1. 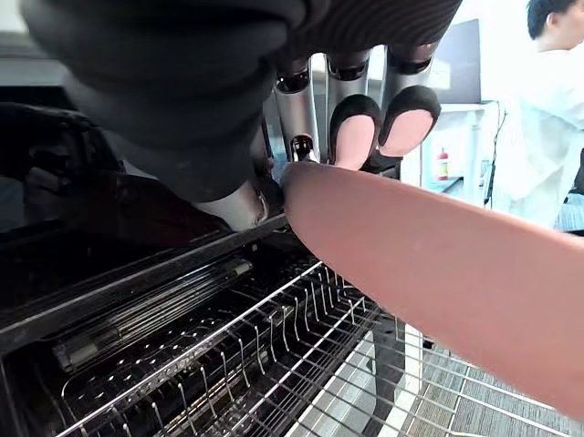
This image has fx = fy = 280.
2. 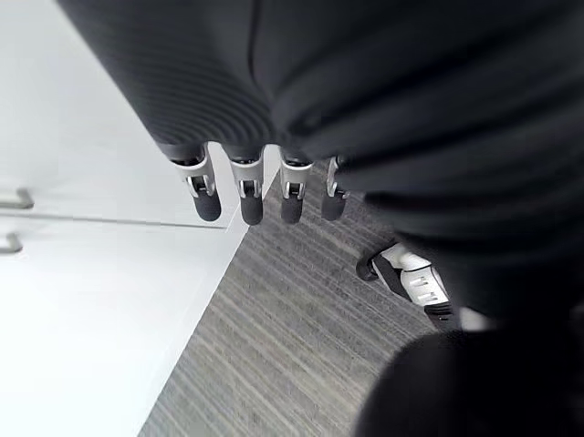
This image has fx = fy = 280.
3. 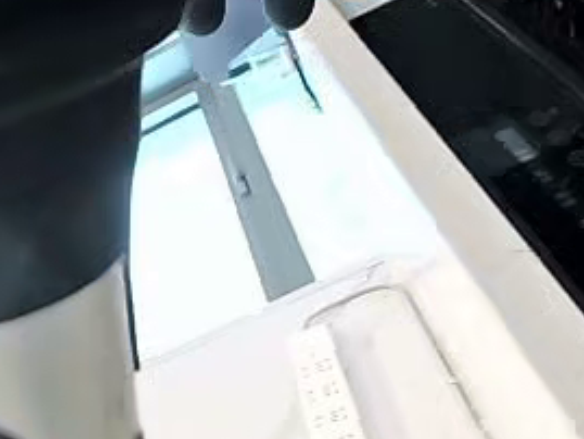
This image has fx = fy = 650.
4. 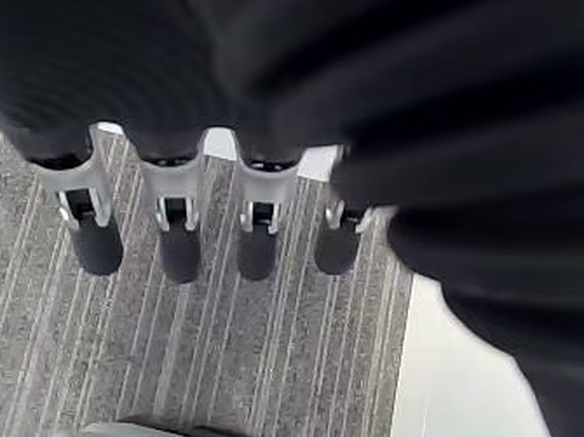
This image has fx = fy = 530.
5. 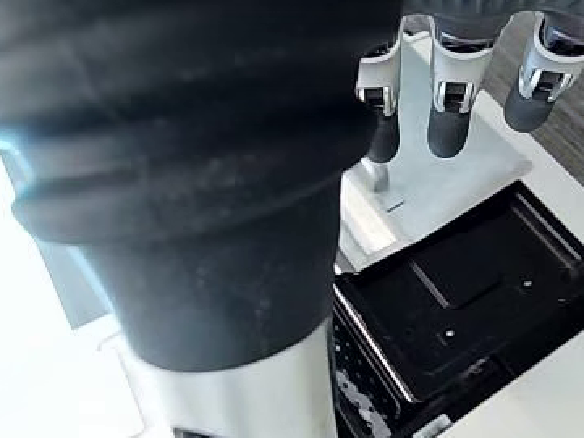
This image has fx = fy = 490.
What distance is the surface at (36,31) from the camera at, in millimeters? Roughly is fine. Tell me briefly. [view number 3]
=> The camera is 50 millimetres from the surface at (36,31).
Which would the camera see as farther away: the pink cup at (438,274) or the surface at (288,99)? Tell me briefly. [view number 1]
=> It would be the surface at (288,99).
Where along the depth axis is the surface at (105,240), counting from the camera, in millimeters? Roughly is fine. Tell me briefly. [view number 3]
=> Maybe 66 millimetres.
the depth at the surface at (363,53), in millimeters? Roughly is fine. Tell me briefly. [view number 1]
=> The depth is 100 millimetres.
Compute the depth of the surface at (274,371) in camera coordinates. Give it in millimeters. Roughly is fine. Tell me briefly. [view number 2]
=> 699 millimetres, roughly.
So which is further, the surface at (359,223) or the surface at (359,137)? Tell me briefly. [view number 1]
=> I think the surface at (359,137).
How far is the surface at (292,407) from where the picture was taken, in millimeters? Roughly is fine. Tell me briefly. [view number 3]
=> 807 millimetres, roughly.
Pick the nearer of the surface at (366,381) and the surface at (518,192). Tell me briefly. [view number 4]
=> The surface at (518,192), by the look of it.
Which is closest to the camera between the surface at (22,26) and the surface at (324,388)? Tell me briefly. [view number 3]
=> It looks like the surface at (22,26) is nearer.
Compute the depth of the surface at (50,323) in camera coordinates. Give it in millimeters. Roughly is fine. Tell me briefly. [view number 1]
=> Close to 145 millimetres.
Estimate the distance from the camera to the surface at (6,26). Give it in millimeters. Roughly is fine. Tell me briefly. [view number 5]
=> Estimated at 50 millimetres.
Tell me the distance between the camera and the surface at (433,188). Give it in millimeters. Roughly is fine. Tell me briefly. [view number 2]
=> Maybe 67 millimetres.
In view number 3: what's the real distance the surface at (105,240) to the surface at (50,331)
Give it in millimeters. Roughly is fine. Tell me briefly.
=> Best guess: 10 millimetres.
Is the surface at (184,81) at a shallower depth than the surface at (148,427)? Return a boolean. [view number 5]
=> True
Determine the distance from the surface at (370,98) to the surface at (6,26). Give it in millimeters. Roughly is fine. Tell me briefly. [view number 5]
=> roughly 129 millimetres
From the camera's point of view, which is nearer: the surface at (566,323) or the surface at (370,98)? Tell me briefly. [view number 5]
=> That would be the surface at (370,98).
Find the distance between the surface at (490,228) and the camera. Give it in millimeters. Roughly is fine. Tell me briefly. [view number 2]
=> Roughly 66 millimetres.
